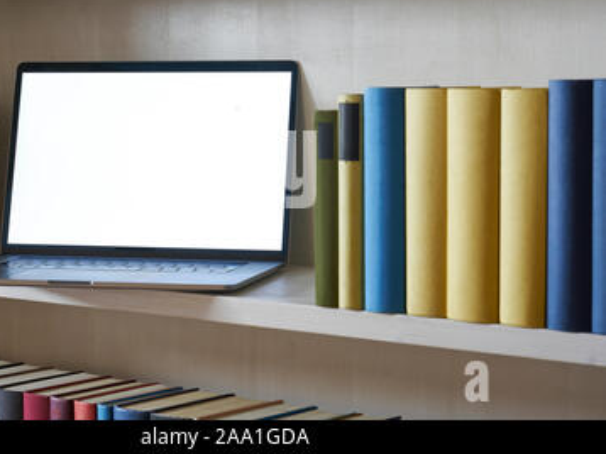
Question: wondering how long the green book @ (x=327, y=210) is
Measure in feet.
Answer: 0.7 feet

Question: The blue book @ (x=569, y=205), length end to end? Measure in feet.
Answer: 0.8 feet

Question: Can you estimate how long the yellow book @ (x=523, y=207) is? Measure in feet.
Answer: 0.8 feet

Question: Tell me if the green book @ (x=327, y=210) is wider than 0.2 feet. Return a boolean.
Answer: false

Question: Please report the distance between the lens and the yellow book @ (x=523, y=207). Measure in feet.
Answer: 5.8 feet

